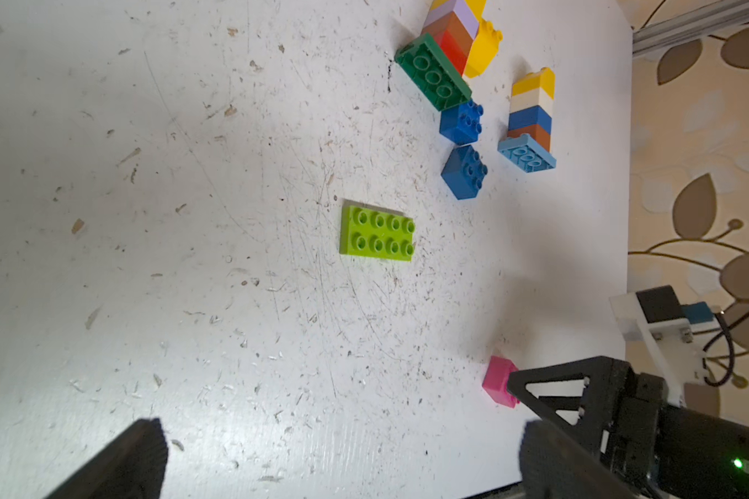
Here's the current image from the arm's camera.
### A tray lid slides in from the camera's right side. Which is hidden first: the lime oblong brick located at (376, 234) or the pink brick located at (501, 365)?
the pink brick

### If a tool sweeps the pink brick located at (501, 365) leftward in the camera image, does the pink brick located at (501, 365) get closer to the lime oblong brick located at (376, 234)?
yes

